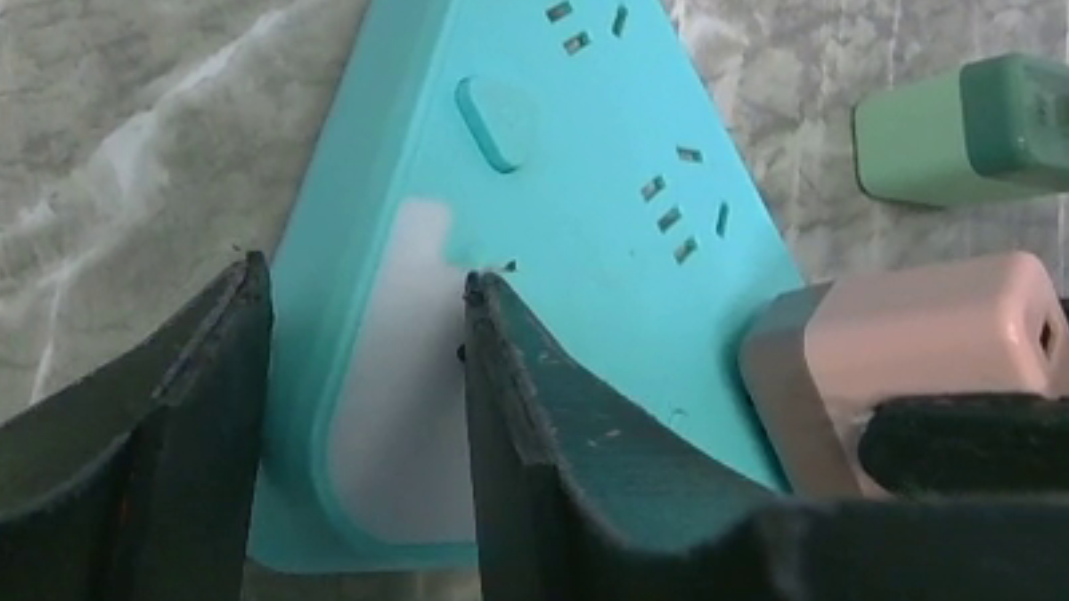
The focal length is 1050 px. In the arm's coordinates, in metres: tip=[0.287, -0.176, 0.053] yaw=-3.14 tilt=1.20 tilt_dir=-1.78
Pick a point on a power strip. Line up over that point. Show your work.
Power strip: pixel (525, 126)
Where the gripper would land: (369, 291)
Error right in the image ≈ 0.026 m
Error up in the image ≈ 0.028 m
Image right, in the arm's axes = (cos(yaw), sin(yaw)) = (cos(-3.14), sin(-3.14)) = (-1.000, -0.002)
Image up, in the arm's axes = (-sin(yaw), cos(yaw)) = (0.002, -1.000)
Move = error right × image right + error up × image up = 0.026 × (-1.000, -0.002) + 0.028 × (0.002, -1.000) = (-0.026, -0.028) m
Goal = tip + move = (0.287, -0.176) + (-0.026, -0.028) = (0.261, -0.204) m
Length of the move = √((-0.026)² + (-0.028)²) = 0.038 m
Already lined up (within 0.02 m)? 0.038 ≥ 0.02, so no
